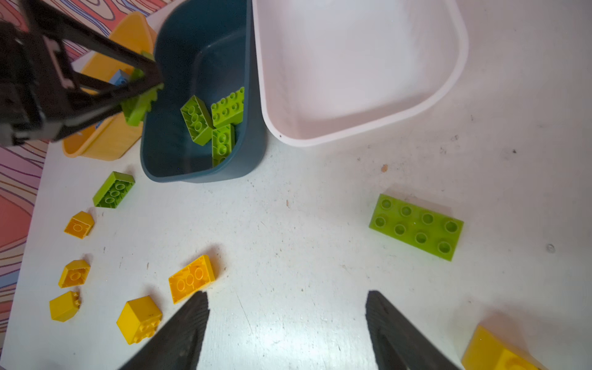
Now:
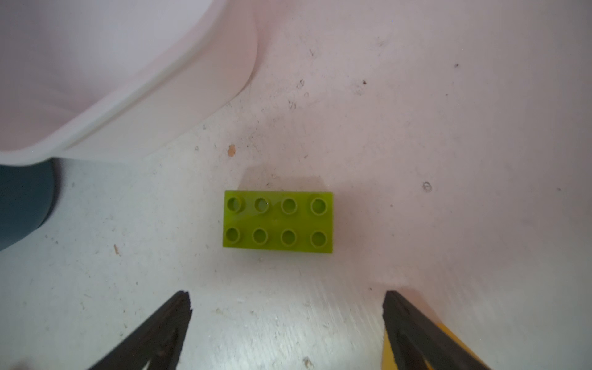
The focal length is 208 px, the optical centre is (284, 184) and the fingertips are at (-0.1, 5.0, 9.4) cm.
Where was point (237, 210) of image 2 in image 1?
[388, 208]
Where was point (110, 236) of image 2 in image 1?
[286, 194]
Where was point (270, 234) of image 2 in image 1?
[408, 232]
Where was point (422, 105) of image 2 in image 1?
[567, 183]
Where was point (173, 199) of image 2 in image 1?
[333, 186]
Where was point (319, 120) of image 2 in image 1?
[463, 168]
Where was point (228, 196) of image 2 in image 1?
[383, 197]
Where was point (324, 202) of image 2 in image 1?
[456, 225]
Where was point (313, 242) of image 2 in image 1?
[439, 248]
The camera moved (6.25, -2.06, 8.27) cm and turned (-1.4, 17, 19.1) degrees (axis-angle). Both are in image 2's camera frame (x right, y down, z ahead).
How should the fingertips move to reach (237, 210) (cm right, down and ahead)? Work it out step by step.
Same point in image 1: (388, 208)
Lens distortion: small
Without the rotation = (388, 208) rotated by (1.4, -17, -19.1) degrees = (321, 179)
Shift in x = 321 - 237 = 84 px
Pixels from centre = 321 - 284 = 37 px
Depth = (focal length * move right - pixels from centre * move ahead) / shift = (208 * 6.25 - 37 * 8.27) / 84 = (1300 - 305.99) / 84 = 994.01 / 84 = 11.8 cm
Right of the camera = (x - centre x) * depth / focal length = (237 - 284) * 11.8 / 208 = -2.7 cm
Down from the camera = (y - centre y) * depth / focal length = (210 - 184) * 11.8 / 208 = 1.5 cm
Offset = (right, down, depth) - fingertips = (-2.7, 1.5, 11.8) - (-0.1, 5.0, 9.4) = (-2.6, -3.5, 2.4) cm
Between the fingers? no
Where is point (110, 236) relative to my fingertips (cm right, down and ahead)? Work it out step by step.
Same point in image 1: (286, 194)
Lens distortion: small
Without the rotation = (286, 194) rotated by (1.4, -17, -19.1) degrees = (226, 199)
Shift in x = 226 - 110 = 116 px
Pixels from centre = 226 - 284 = -58 px
Depth = (focal length * move right - pixels from centre * move ahead) / shift = (208 * 6.25 - (-58) * 8.27) / 116 = (1300 - (-479.66)) / 116 = 1779.66 / 116 = 15.3 cm
Right of the camera ~ -12.8 cm
Down from the camera ~ 3.6 cm
Offset = (right, down, depth) - fingertips = (-12.8, 3.6, 15.3) - (-0.1, 5.0, 9.4) = (-12.7, -1.4, 5.9) cm
Between the fingers? no
